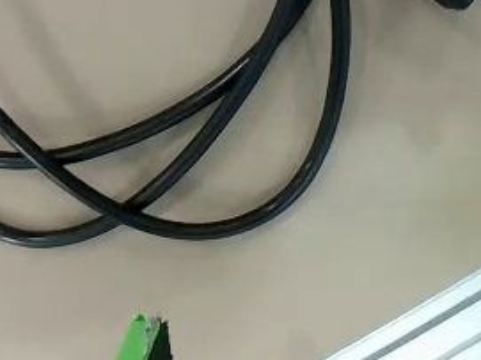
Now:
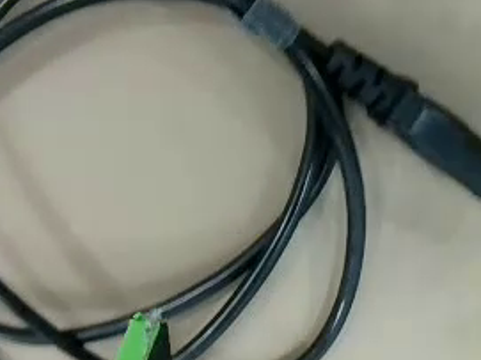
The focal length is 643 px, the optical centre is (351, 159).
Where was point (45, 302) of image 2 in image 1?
[25, 130]
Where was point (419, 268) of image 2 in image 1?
[403, 98]
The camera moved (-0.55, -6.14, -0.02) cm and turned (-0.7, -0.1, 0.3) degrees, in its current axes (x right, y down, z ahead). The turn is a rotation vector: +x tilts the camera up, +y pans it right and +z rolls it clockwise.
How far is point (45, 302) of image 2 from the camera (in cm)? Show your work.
Match in image 1: (25, 130)
Lens distortion: too large to triangulate
Depth by eye ≈ 20.1 cm
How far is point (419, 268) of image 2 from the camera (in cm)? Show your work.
Match in image 1: (403, 98)
Lens distortion: small
Without the rotation = (403, 98) rotated by (0.7, 0.1, -0.3) degrees = (404, 90)
Disparity in y = 90 - 268 = -178 px
Pixels from centre = 90 - 159 = -69 px
Depth = (focal length × move down - pixels from centre × move ahead) / disparity = (643 × (-6.14) - (-69) × (-0.02)) / (-178) = (-3948.02 - 1.38) / (-178) = -3949.4 / (-178) = 22.2 cm
